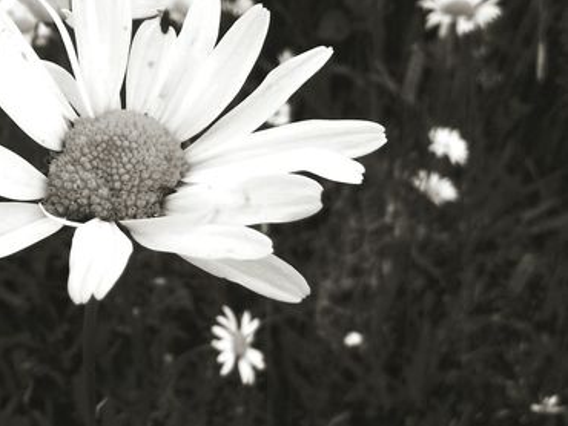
**Question:** Would you mind estimating how wide the curved white petal near (293, 152) is? (Unit: mm) Digits only.
**Answer:** 5

**Question:** Quick question, how long is the curved white petal near (293, 152)? (Unit: mm) Digits only.
**Answer:** 22

**Question:** What would you say the width of the flower disc florets near (114, 169) is? (Unit: mm) Digits only.
**Answer:** 15

